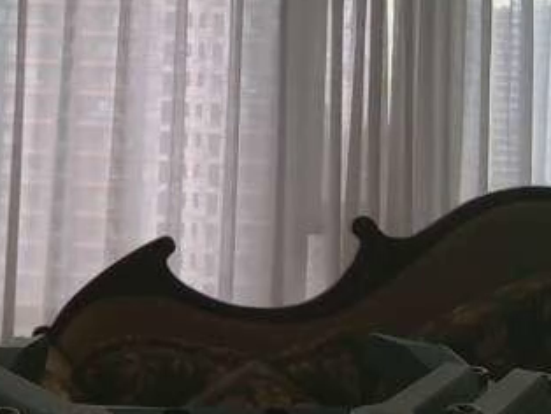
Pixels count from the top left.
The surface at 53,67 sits 2.331 metres from the camera.
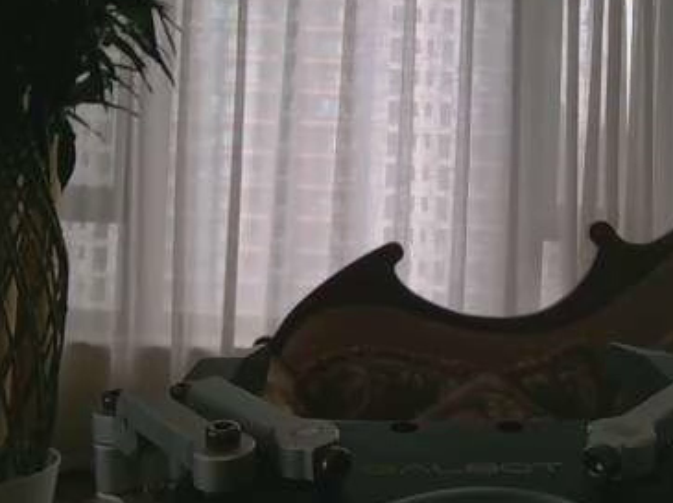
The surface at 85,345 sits 2.555 metres from the camera.
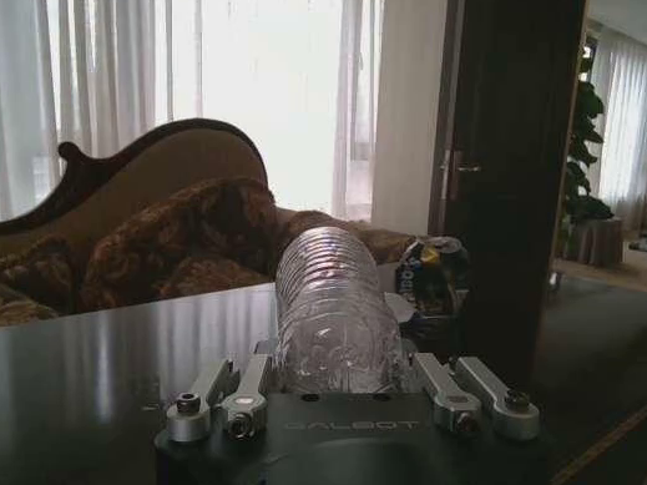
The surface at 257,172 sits 2.015 metres from the camera.
